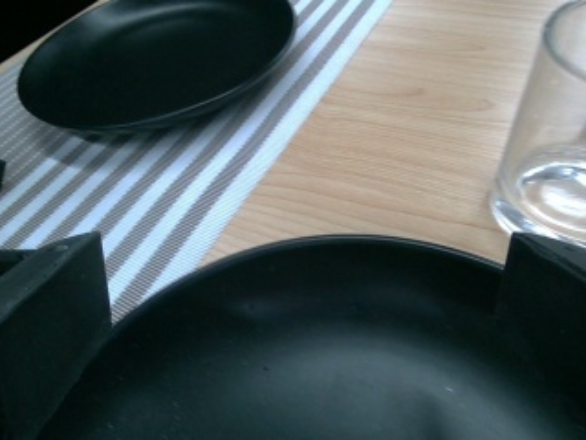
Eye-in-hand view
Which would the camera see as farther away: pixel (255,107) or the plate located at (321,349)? Pixel (255,107).
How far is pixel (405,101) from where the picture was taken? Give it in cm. 26 centimetres.
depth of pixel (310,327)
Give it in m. 0.15 metres.
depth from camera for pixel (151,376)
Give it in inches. 5 inches.
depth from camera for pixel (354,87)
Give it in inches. 11 inches.
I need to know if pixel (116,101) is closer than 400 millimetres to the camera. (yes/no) Yes.
